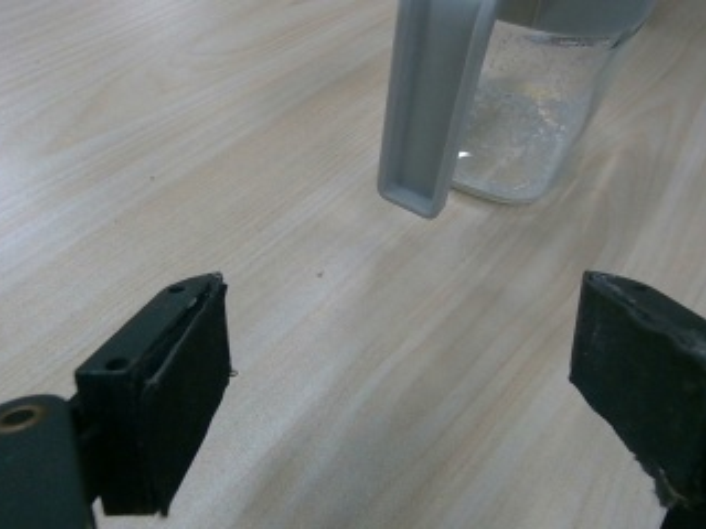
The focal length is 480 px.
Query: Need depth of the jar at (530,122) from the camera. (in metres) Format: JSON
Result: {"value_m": 0.155}
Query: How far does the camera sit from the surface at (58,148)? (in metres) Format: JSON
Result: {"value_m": 0.199}
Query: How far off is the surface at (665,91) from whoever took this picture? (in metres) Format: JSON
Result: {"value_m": 0.233}
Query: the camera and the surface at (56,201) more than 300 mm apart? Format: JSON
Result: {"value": false}
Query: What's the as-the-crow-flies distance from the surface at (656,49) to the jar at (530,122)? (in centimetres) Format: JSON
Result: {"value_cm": 16.5}
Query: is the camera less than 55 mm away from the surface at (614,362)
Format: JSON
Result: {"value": false}
